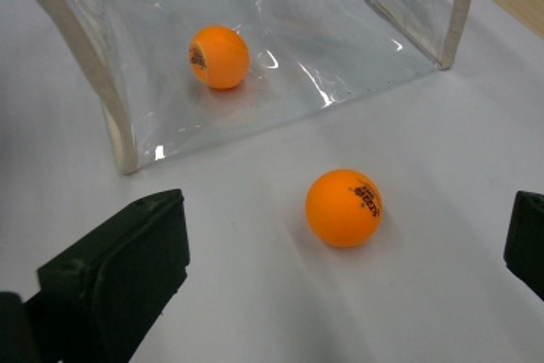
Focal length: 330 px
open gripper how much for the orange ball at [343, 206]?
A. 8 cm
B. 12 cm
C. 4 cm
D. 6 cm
C
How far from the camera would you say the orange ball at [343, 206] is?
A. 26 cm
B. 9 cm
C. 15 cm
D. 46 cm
C
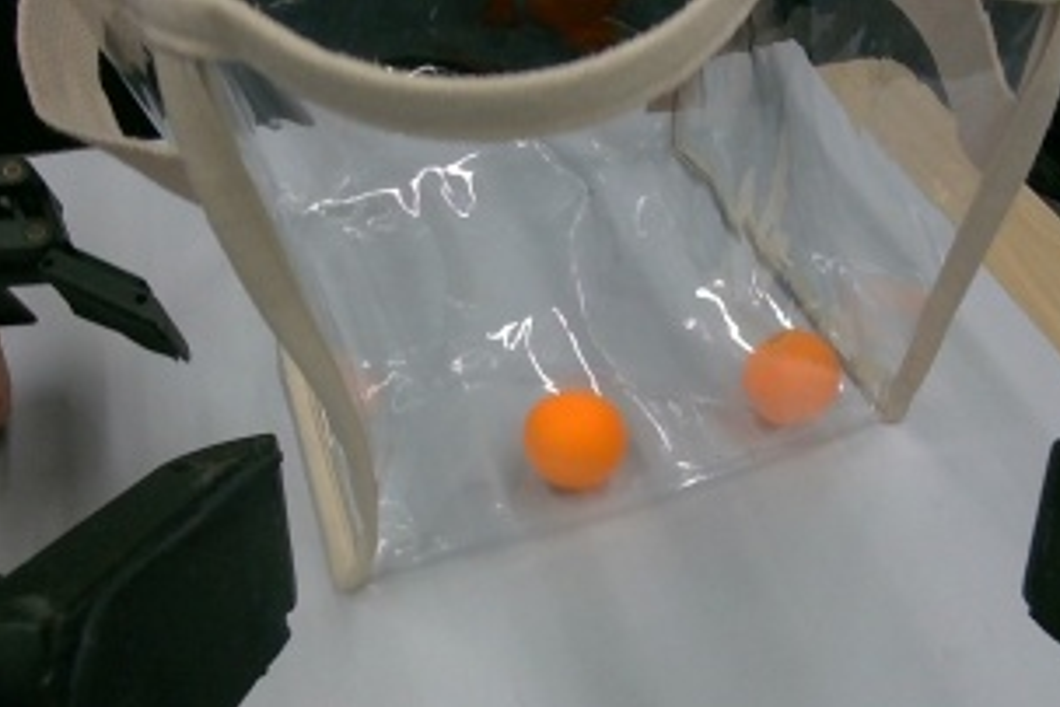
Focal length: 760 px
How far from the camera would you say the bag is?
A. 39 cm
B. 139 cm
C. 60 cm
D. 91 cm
A
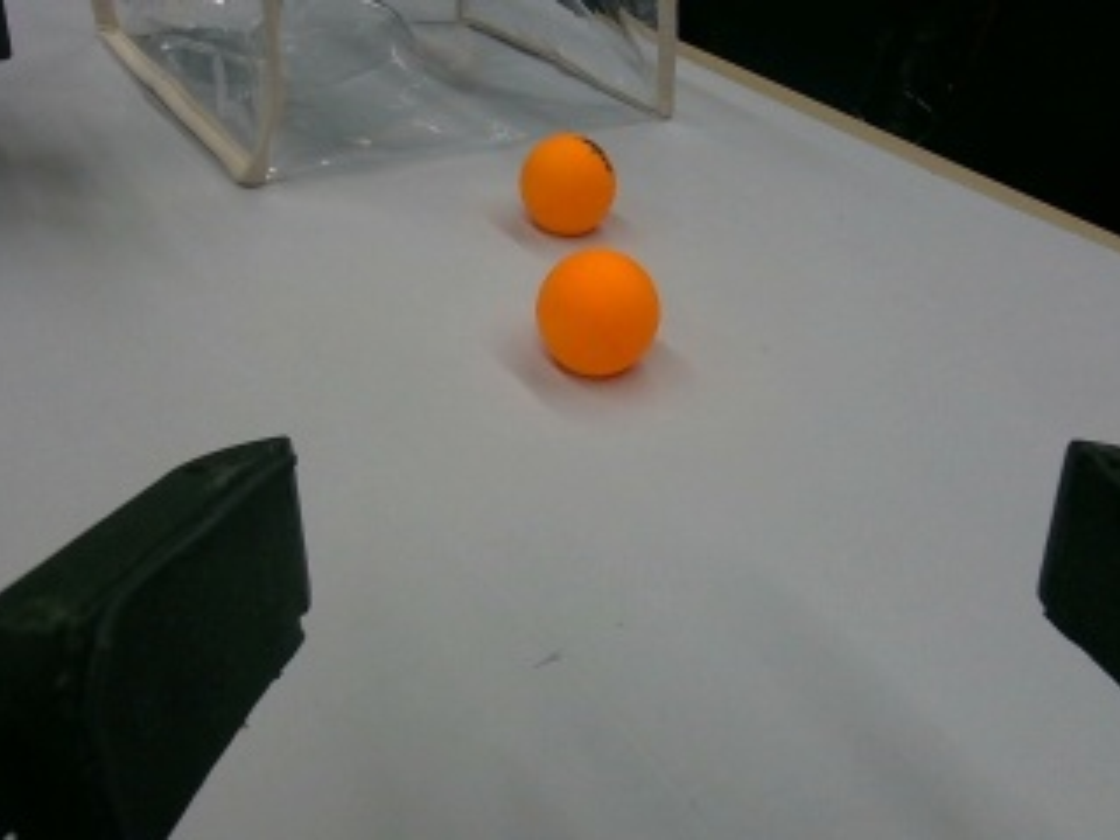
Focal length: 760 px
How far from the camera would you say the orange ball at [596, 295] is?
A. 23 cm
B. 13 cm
A
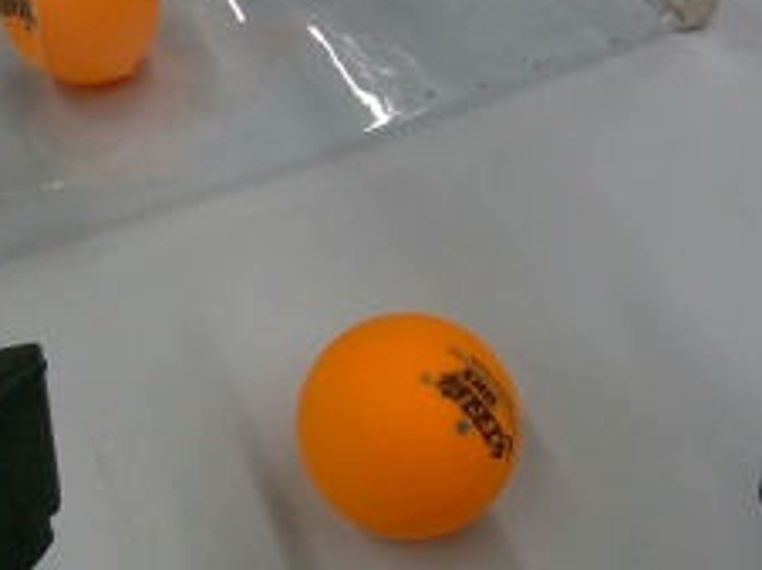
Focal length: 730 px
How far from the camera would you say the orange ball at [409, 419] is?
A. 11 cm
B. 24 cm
A
